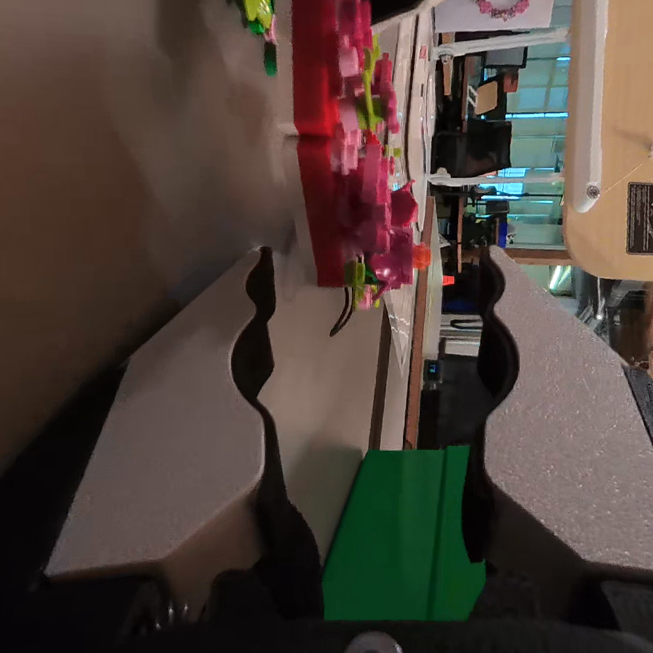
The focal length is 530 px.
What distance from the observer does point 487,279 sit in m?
0.12

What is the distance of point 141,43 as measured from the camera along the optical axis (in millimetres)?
103

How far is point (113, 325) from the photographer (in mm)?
102

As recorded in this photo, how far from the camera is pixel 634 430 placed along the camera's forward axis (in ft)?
0.25

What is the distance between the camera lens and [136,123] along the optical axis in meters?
0.10

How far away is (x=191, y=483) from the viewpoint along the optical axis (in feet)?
0.25

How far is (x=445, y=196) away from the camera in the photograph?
4.59 m

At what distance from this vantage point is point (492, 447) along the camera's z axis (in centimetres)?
7.6

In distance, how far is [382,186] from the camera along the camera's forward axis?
0.374 feet

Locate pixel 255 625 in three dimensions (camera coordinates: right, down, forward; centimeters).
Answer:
(-0.6, 3.0, 5.6)
